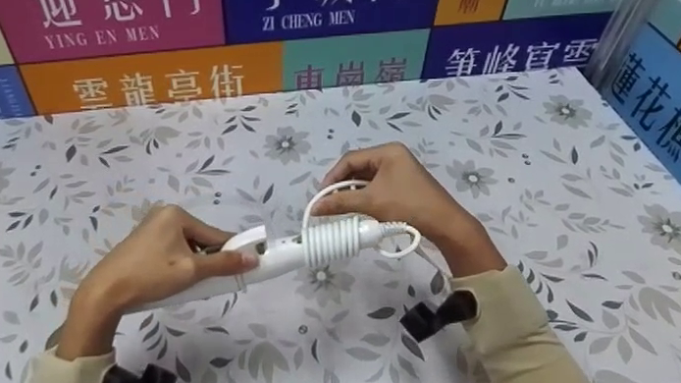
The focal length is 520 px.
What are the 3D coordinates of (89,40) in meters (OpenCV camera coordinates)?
(-0.360, -0.217, 0.700)

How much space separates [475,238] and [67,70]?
2.054 feet

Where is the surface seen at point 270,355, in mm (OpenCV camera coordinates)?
(-73, 170, 528)

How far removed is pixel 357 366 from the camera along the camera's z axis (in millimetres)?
531

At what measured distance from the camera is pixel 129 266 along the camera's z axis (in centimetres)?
37.0

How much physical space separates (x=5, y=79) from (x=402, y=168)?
623mm

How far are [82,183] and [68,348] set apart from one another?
1.231 ft

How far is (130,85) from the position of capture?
2.514 feet

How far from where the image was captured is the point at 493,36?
0.866m

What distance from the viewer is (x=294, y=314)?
22.17 inches

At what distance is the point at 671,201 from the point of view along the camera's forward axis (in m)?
0.741

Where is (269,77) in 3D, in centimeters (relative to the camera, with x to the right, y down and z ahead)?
(-11.3, -18.0, 81.3)

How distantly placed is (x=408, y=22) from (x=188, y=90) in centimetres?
35.0

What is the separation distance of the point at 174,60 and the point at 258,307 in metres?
0.411

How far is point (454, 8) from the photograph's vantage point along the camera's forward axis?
31.69 inches

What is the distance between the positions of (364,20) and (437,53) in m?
0.141

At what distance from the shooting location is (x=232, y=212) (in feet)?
2.140

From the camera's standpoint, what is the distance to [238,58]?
78.0cm
